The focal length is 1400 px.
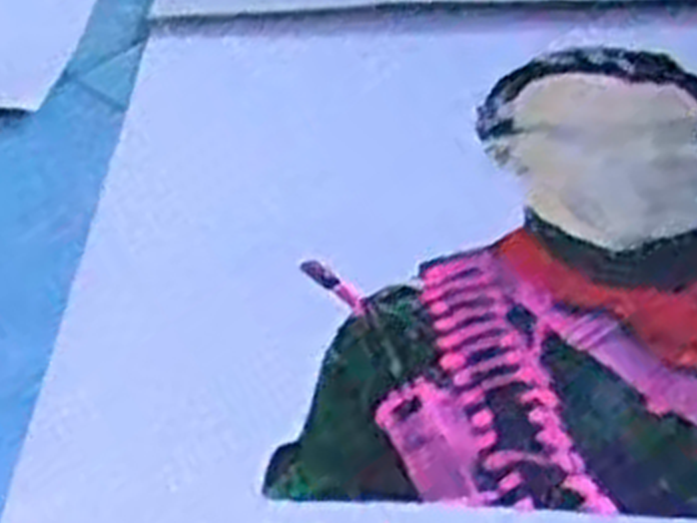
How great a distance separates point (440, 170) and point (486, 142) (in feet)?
0.172

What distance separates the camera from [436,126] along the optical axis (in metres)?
1.145

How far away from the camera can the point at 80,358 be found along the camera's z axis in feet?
3.039

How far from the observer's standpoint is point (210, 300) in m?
0.996

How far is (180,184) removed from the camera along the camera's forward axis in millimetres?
1095

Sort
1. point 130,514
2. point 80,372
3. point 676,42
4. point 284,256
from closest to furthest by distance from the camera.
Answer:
point 130,514 → point 80,372 → point 284,256 → point 676,42

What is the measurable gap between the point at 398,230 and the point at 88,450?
0.928 feet

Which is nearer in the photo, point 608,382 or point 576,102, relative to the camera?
point 608,382

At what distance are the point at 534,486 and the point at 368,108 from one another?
47.1 cm

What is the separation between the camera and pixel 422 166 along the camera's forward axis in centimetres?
109.2

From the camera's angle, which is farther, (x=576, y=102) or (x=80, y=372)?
(x=576, y=102)

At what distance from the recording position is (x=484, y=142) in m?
1.103

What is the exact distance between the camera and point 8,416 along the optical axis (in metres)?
0.872

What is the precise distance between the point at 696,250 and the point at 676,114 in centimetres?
16.0

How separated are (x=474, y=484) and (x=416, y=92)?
19.33 inches

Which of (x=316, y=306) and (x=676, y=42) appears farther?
(x=676, y=42)

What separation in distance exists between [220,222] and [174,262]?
0.060 metres

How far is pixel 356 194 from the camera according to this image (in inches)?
42.05

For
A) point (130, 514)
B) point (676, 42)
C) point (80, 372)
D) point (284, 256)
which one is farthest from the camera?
point (676, 42)

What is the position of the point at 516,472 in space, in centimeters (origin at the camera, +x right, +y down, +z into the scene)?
(9.8, 12.5, 83.9)

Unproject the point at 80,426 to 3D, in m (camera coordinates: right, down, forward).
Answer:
(-0.169, 0.104, 0.872)

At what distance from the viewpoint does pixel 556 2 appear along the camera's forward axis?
4.190ft

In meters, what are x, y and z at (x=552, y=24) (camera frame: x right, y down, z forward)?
(0.173, -0.204, 1.261)
